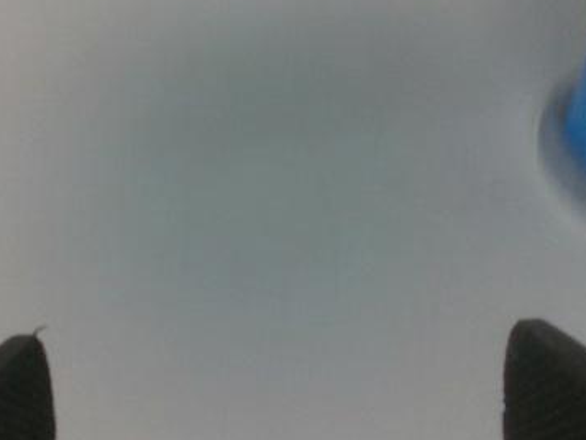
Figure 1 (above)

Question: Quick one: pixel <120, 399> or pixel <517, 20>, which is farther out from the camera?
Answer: pixel <517, 20>

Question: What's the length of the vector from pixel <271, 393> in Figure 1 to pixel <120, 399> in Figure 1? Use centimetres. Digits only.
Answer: 6.5

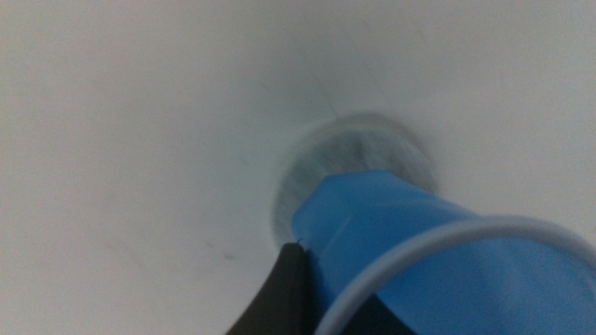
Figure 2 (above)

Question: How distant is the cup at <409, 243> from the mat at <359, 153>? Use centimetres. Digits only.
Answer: 5.4

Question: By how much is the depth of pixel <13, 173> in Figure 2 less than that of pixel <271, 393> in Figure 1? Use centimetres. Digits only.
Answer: 13.5

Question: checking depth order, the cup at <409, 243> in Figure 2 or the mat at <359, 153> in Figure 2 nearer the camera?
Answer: cup

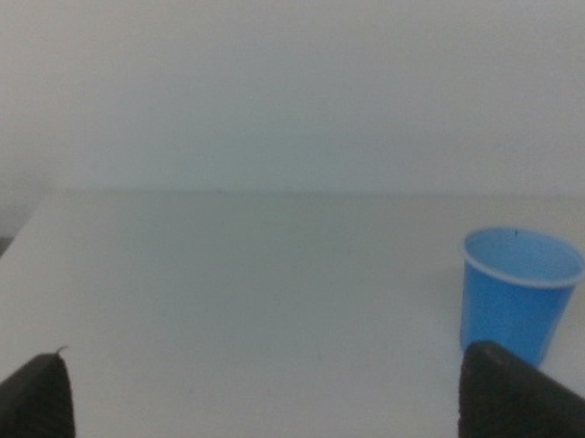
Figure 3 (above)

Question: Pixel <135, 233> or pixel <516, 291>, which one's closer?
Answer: pixel <516, 291>

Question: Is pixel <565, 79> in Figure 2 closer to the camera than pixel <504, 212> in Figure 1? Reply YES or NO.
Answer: YES

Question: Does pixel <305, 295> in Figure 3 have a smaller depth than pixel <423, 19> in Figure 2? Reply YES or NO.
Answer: NO

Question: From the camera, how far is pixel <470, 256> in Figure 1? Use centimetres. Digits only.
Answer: 34.6

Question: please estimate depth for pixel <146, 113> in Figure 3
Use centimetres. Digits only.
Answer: 61.0

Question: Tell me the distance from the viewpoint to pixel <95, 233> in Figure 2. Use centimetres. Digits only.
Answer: 19.7

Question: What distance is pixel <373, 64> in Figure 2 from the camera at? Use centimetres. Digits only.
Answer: 20.7

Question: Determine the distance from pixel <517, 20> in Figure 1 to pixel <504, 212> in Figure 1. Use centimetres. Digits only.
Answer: 11.4

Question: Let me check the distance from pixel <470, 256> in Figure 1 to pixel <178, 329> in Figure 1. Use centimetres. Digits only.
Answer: 13.7

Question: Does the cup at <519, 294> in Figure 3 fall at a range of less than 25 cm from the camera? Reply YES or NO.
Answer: NO

